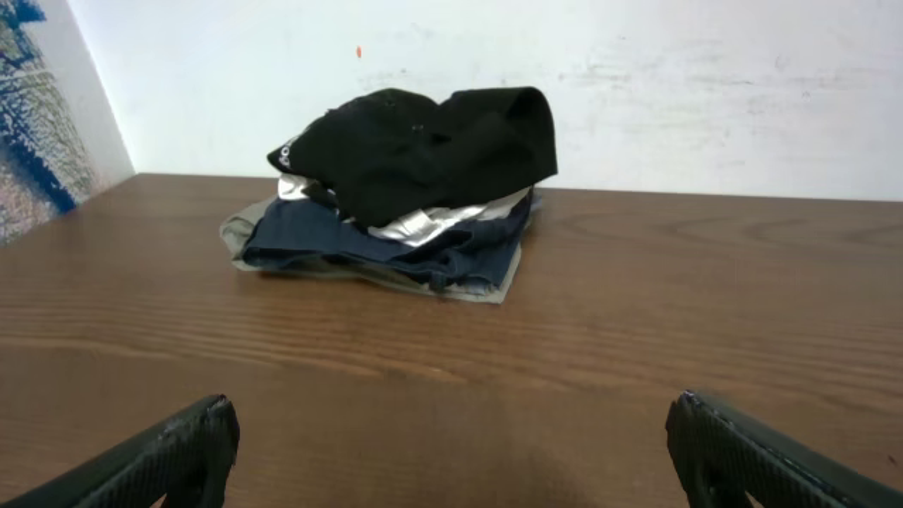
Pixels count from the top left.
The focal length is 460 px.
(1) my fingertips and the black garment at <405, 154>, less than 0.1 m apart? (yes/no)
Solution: no
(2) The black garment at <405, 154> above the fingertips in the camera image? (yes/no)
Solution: yes
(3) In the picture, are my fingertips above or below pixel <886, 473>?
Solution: above
